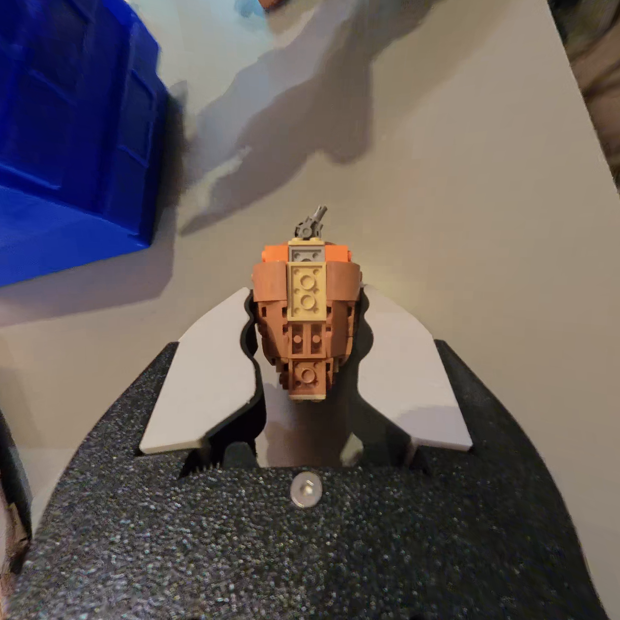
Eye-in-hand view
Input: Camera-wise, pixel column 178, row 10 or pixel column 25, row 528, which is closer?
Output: Pixel column 25, row 528
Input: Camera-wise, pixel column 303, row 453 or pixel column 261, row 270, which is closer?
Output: Pixel column 261, row 270
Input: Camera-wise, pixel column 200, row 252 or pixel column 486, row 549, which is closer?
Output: Pixel column 486, row 549
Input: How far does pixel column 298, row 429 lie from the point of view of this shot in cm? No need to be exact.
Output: 15 cm
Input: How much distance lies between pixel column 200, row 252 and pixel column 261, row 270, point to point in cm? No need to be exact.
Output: 12 cm
